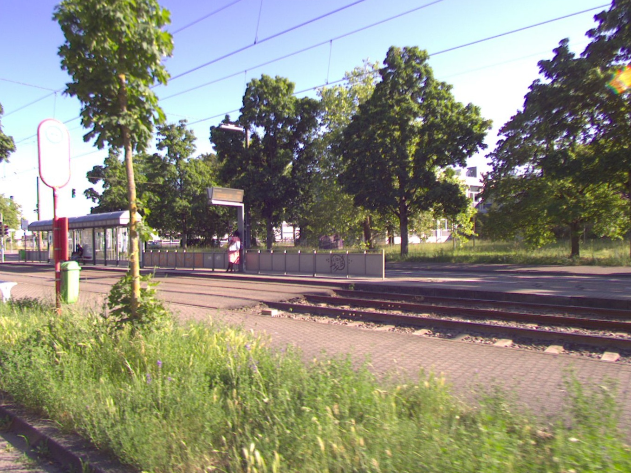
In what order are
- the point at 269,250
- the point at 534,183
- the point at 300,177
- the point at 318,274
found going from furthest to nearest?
the point at 300,177, the point at 534,183, the point at 269,250, the point at 318,274

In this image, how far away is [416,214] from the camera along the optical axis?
101 feet

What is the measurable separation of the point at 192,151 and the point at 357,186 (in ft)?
72.3

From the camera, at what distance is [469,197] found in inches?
1232

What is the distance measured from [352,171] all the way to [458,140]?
248 inches

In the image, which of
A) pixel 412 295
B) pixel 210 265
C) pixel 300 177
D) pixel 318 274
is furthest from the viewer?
pixel 300 177

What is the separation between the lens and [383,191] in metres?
28.1

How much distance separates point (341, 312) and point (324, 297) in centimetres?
300

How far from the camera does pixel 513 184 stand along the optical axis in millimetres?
27081

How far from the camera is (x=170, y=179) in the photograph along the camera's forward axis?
44.4 metres

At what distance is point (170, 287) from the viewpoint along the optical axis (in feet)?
48.5

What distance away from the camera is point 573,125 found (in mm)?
23223

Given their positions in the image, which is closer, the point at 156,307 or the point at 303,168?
the point at 156,307

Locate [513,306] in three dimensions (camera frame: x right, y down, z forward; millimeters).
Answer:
(4340, 1502, 10623)

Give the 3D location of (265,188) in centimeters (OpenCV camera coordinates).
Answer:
(-411, -378, 3750)

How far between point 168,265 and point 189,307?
12791 mm

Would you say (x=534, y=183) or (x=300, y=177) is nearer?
(x=534, y=183)

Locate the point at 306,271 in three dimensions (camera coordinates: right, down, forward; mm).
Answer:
(-373, 1254, 17202)

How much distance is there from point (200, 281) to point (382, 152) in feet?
47.7

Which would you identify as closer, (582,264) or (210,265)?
(210,265)

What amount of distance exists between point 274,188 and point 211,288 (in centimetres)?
2020

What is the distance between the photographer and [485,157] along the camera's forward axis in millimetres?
27848

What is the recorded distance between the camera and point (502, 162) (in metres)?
27.1
